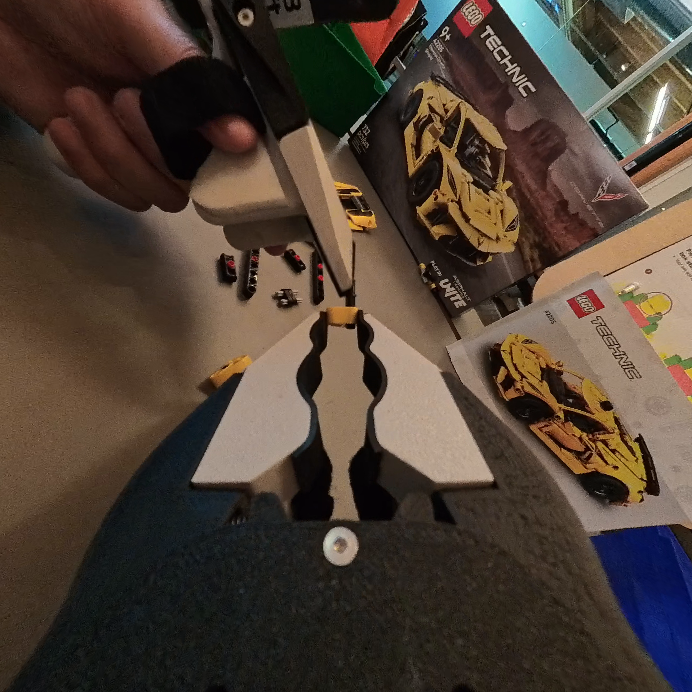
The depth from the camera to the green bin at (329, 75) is 16.6 inches.
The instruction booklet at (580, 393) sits 13.2 inches from the camera.
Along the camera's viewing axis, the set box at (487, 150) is 16.5 inches out.
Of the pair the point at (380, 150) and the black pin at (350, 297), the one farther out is the point at (380, 150).
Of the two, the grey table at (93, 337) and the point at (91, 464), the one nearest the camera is the point at (91, 464).
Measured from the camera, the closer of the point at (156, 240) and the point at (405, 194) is the point at (156, 240).
